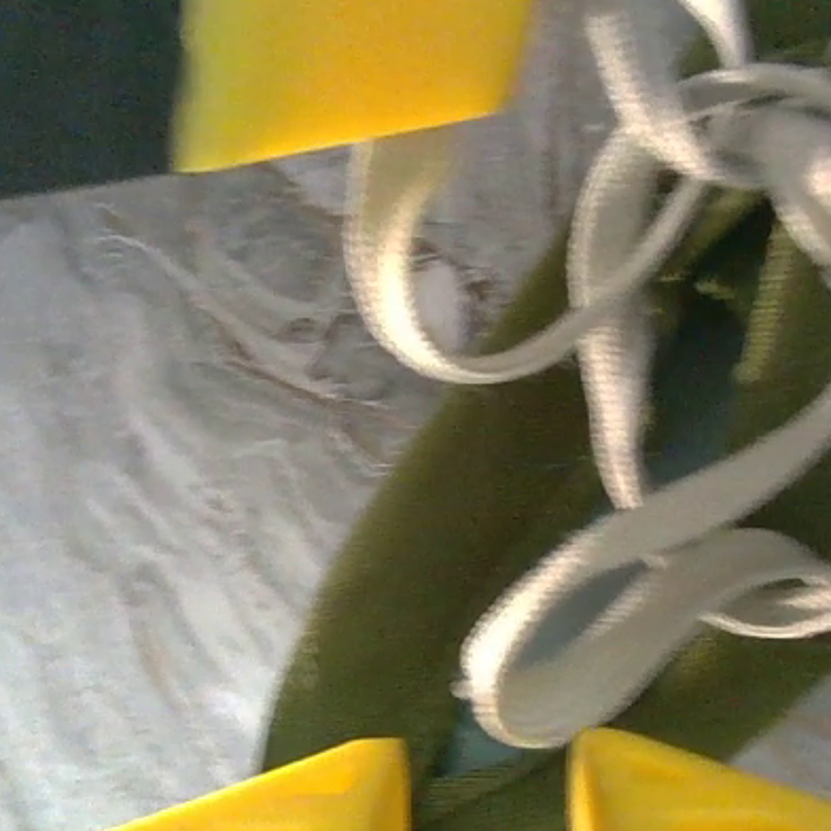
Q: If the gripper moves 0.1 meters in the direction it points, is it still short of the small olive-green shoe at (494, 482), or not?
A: no
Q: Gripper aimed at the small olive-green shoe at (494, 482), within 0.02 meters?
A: yes
